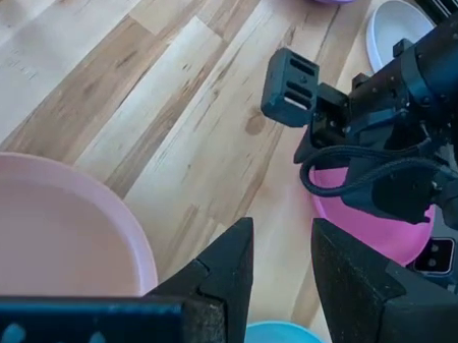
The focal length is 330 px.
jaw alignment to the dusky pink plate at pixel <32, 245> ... left: 16.3 cm, then down: 6.5 cm
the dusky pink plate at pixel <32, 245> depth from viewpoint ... 22.2 cm
